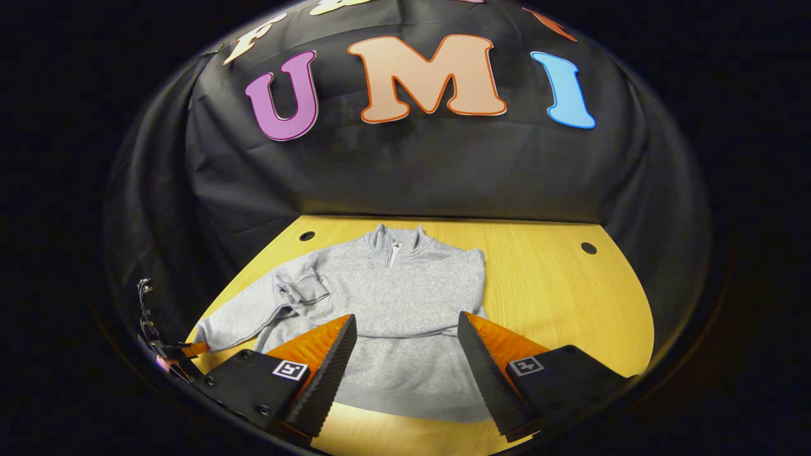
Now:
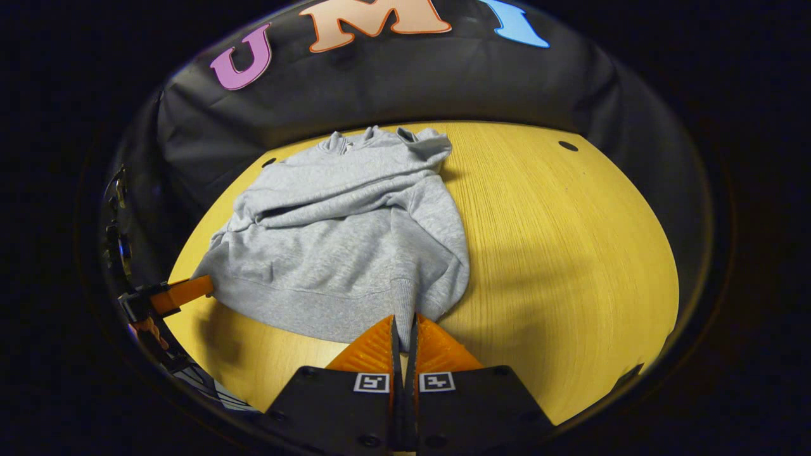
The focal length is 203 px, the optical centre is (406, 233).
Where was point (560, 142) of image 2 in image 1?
[582, 243]
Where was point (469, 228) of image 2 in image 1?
hidden
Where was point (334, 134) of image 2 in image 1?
[379, 228]
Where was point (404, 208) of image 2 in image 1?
[456, 335]
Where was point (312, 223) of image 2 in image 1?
[376, 338]
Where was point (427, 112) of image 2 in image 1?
[466, 212]
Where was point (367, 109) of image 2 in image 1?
[408, 200]
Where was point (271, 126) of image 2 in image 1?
[309, 195]
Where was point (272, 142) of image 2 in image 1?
[308, 210]
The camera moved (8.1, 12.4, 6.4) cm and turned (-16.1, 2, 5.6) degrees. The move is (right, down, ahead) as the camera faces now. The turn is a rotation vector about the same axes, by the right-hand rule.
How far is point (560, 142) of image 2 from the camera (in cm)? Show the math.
In image 1: (582, 243)
Lens distortion: too large to triangulate
Depth by eye ~ 35.6 cm
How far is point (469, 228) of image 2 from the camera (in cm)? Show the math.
In image 1: hidden, so can't triangulate
Depth by eye ~ 22.6 cm
